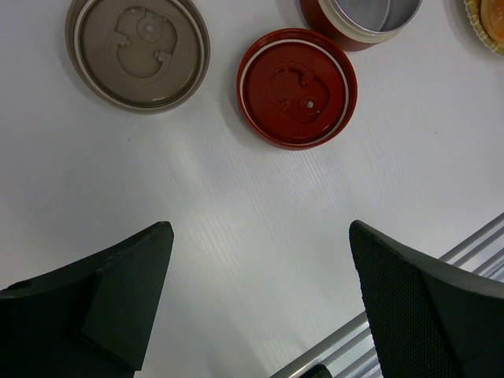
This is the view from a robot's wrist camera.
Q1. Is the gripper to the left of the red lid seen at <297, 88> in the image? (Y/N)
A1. Y

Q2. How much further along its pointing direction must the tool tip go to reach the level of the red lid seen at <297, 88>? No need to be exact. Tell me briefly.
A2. Approx. 8 in.

